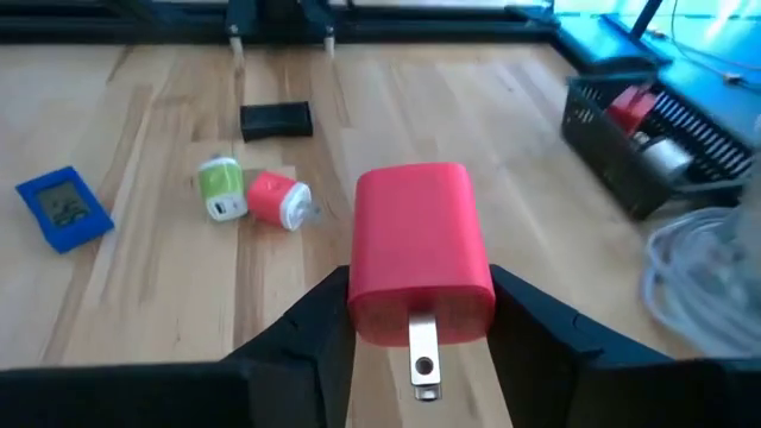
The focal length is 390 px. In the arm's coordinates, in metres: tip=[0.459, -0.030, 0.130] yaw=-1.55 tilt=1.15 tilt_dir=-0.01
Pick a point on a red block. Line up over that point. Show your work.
Red block: pixel (419, 244)
Spot straight below the gripper: (425, 279)
Error right in the picture: about -0.006 m
Error up in the picture: about -0.011 m (measured parallel to the ground, though from here the point appears above the landing spot)
Picture right, in the arm's axes = (cos(yaw), sin(yaw)) = (cos(-1.55), sin(-1.55)) = (0.021, -1.000)
Picture up, in the arm's axes = (-sin(yaw), cos(yaw)) = (1.000, 0.021)
Move = error right * picture right + error up * picture up = -0.006 * (0.021, -1.000) + (-0.011) * (1.000, 0.021) = (-0.011, 0.006) m
New position = tip + move = (0.459, -0.030) + (-0.011, 0.006) = (0.448, -0.024) m
Distance to move = sqrt((-0.011)^2 + 0.006^2) = 0.013 m
Lined up to begin with (within 0.02 m)? 0.013 < 0.02, so yes
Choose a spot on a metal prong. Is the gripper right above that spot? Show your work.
Metal prong: pixel (422, 351)
Spot straight below the gripper: (425, 279)
Error right in the picture: about -0.005 m
Error up in the picture: about -0.029 m
Picture right, in the arm's axes = (cos(yaw), sin(yaw)) = (cos(-1.55), sin(-1.55)) = (0.021, -1.000)
Picture up, in the arm's axes = (-sin(yaw), cos(yaw)) = (1.000, 0.021)
Move = error right * picture right + error up * picture up = -0.005 * (0.021, -1.000) + (-0.029) * (1.000, 0.021) = (-0.029, 0.004) m
New position = tip + move = (0.459, -0.030) + (-0.029, 0.004) = (0.430, -0.026) m
Distance to move = sqrt((-0.029)^2 + 0.004^2) = 0.029 m
Lined up (within 0.02 m)? 0.029 >= 0.02, so no
